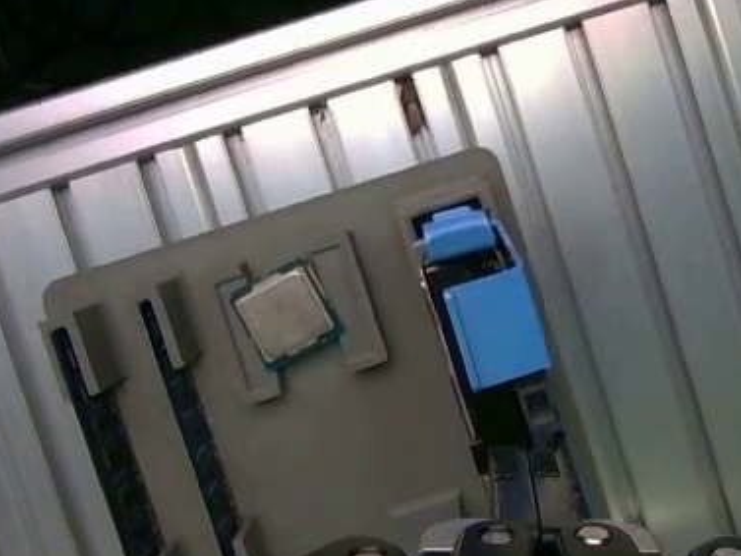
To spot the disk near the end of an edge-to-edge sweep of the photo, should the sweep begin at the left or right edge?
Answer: left
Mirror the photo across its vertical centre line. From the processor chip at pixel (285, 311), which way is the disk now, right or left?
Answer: left
